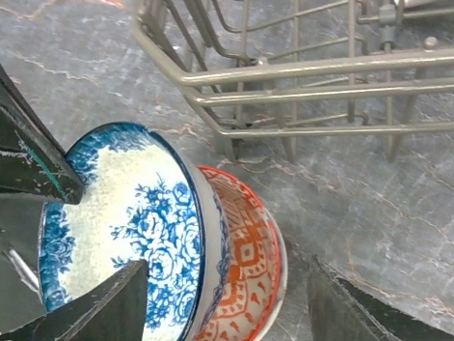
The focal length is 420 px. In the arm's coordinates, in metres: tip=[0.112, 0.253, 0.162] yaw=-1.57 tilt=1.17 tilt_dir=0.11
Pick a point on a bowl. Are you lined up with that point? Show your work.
Bowl: pixel (146, 215)
Going straight down, the gripper lands at: (262, 289)
Error right in the image ≈ -0.059 m
Error up in the image ≈ 0.039 m
Image right, in the arm's axes = (cos(yaw), sin(yaw)) = (cos(-1.57), sin(-1.57)) = (0.001, -1.000)
Image up, in the arm's axes = (-sin(yaw), cos(yaw)) = (1.000, 0.001)
Move = error right × image right + error up × image up = -0.059 × (0.001, -1.000) + 0.039 × (1.000, 0.001) = (0.039, 0.059) m
Goal = tip + move = (0.112, 0.253) + (0.039, 0.059) = (0.151, 0.312) m
Length of the move = √(0.039² + 0.059²) = 0.071 m
Lined up (within 0.02 m)? 0.071 ≥ 0.02, so no
